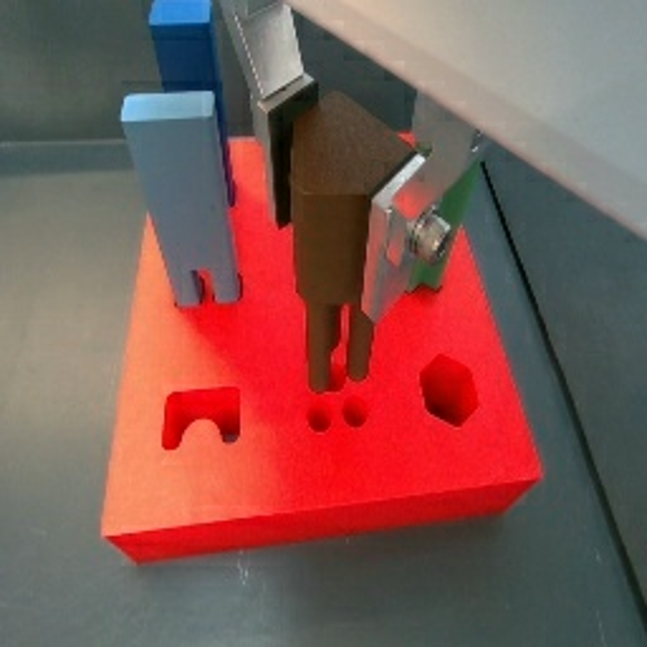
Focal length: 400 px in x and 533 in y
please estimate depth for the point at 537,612 Somewhere near 226 millimeters.
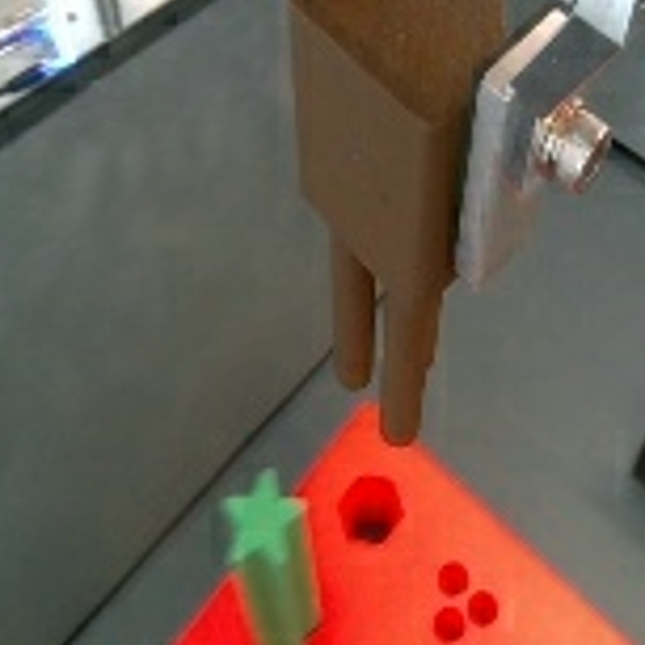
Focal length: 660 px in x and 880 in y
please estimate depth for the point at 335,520 Somewhere near 395 millimeters.
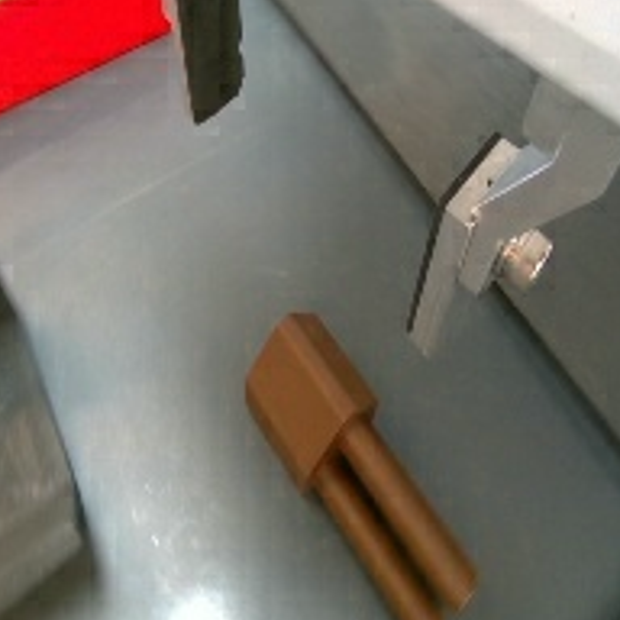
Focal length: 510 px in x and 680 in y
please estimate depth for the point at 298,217 Somewhere near 274 millimeters.
